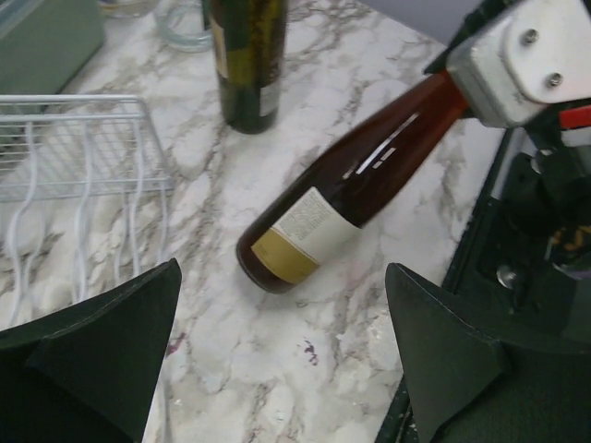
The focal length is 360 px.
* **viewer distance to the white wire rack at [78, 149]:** 0.421 meters
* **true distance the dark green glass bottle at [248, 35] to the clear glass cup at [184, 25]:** 0.257 meters
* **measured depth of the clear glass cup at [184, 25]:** 0.522 meters
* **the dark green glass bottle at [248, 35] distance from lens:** 0.328 meters
